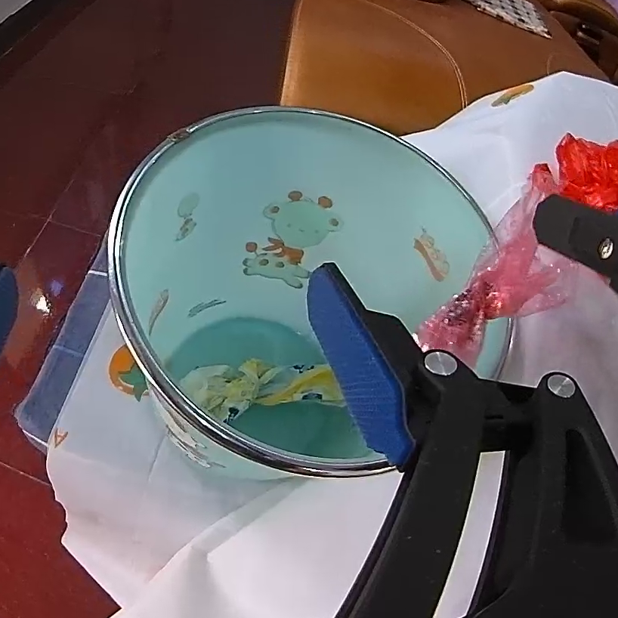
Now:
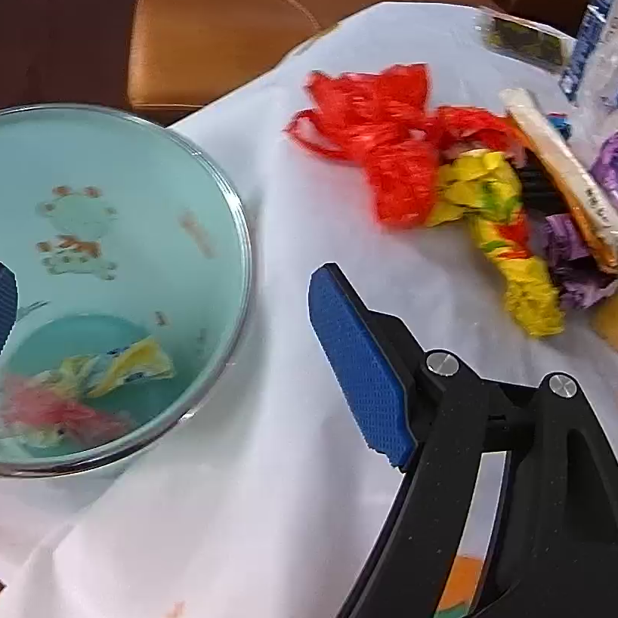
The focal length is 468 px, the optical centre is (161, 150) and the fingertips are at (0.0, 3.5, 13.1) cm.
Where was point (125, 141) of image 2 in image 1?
[379, 157]
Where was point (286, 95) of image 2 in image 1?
[510, 144]
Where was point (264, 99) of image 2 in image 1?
[486, 143]
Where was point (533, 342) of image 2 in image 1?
out of view
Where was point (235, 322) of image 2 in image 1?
[500, 351]
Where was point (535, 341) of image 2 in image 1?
out of view
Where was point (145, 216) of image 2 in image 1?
[373, 232]
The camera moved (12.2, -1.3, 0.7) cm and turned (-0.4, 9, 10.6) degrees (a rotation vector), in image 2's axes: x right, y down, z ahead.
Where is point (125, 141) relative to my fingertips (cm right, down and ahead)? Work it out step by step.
Same point in image 1: (379, 157)
Lens distortion: too large to triangulate
Depth by eye: about 29.6 cm
Right of the camera = (x - centre x) * depth / focal length = (125 - 161) * 29.6 / 468 = -2.3 cm
Down from the camera = (y - centre y) * depth / focal length = (141 - 150) * 29.6 / 468 = -0.6 cm
Offset = (right, down, depth) - fingertips = (-2.3, -0.6, 29.6) - (0.0, 3.5, 13.1) = (-2.3, -4.1, 16.5) cm
Between the fingers? no
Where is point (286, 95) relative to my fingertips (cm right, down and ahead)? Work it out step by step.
Same point in image 1: (510, 144)
Lens distortion: too large to triangulate
Depth by eye: about 29.6 cm
Right of the camera: about 8.1 cm
Down from the camera: about -3.6 cm
Offset = (right, down, depth) - fingertips = (8.1, -3.6, 29.6) - (0.0, 3.5, 13.1) = (8.1, -7.1, 16.5) cm
Between the fingers? no
